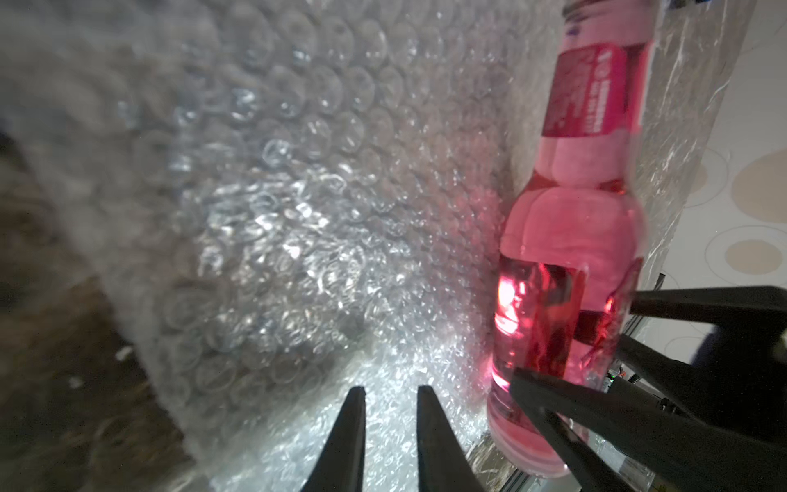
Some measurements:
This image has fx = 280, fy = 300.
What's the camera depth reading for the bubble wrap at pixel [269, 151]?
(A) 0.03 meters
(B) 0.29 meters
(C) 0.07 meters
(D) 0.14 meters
C
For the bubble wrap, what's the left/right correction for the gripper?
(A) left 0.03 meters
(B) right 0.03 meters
A
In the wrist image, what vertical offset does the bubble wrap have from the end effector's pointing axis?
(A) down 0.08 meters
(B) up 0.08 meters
B
